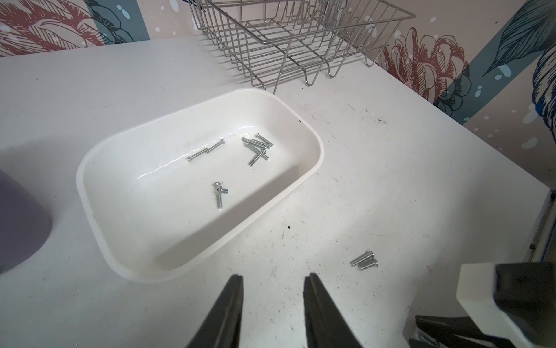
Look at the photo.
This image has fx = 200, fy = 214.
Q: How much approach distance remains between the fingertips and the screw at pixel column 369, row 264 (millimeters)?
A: 105 millimeters
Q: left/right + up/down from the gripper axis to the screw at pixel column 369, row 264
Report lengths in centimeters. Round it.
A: right 12 centimeters; down 12 centimeters
